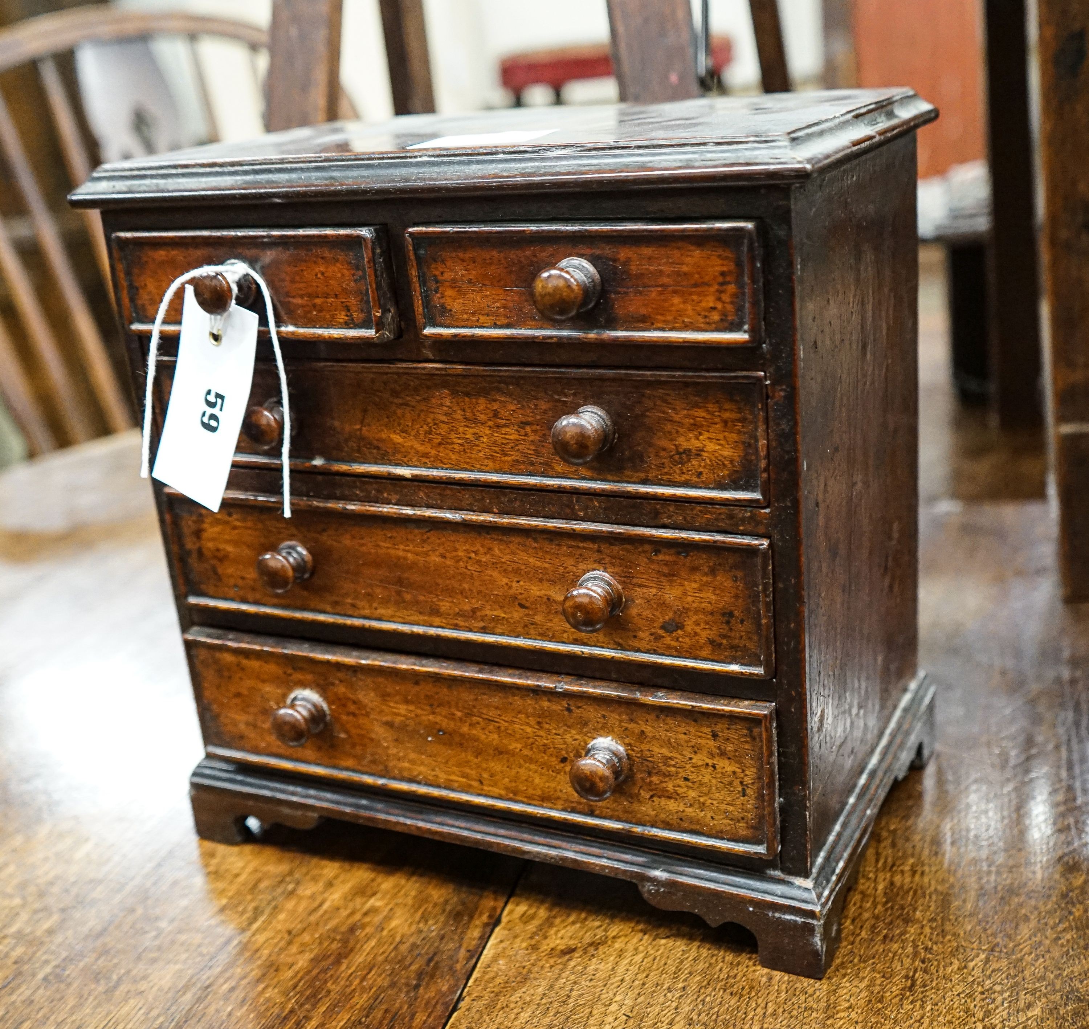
Q: Which is bigger, really: the bottom drawer @ (496, 737) or the wooden chest top @ (529, 148)? Reply in plain English.
A: Comparing the real dimensions of the bottom drawer @ (496, 737) and the wooden chest top @ (529, 148), the bigger is the wooden chest top.
Q: the antique mahogany chest @ (564, 489) how wide
(Unit: metres) Reply in plain English.
A: Side to side, the width of the antique mahogany chest @ (564, 489) is about 0.285 m.
Q: Where along the depth axis is the bottom drawer @ (496, 737), counting from the camera, in metres? Reply in plain English.
A: The z-distance from the camera to the bottom drawer @ (496, 737) is 0.703 m.
Q: Work out how far the bottom drawer @ (496, 737) is from the white paper auction tag @ (206, 403). (Unit: metres) Reply in plain English.
A: distance from the bottom drawer @ (496, 737) to the white paper auction tag @ (206, 403) is roughly 0.163 m
